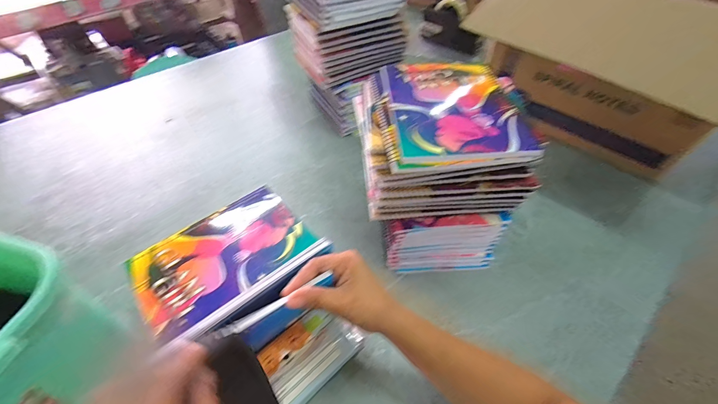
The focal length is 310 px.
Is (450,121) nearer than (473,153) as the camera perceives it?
No

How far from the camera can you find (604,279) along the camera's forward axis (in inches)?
19.12

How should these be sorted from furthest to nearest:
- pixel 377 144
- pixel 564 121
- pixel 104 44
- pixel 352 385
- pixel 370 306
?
pixel 104 44, pixel 564 121, pixel 352 385, pixel 377 144, pixel 370 306

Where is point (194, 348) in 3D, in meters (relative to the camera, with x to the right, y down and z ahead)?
(-0.120, 0.106, 0.229)

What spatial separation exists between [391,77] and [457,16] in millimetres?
763

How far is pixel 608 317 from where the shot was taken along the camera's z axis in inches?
17.88

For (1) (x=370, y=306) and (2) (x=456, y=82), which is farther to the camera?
(2) (x=456, y=82)

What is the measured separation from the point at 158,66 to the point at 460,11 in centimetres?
203.9

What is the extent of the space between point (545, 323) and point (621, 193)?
432 mm

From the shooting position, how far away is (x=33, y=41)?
162.9cm

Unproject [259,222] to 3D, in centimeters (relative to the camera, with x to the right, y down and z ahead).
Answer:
(-14.3, 3.0, 45.1)

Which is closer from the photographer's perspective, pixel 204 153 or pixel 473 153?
pixel 473 153

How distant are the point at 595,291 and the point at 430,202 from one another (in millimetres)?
309

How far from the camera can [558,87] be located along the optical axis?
0.66m

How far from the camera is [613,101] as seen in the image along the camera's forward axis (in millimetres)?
598

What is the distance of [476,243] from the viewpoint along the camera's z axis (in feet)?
1.52

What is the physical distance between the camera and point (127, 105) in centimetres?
89.5

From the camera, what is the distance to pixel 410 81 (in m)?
0.42

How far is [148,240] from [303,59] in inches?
18.72

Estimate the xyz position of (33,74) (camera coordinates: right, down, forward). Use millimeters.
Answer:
(-1718, -674, 1664)

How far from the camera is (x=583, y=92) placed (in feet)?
2.05

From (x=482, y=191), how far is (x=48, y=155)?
3.118 feet

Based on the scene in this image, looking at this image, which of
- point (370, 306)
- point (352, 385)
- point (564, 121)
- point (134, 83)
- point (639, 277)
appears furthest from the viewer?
point (134, 83)
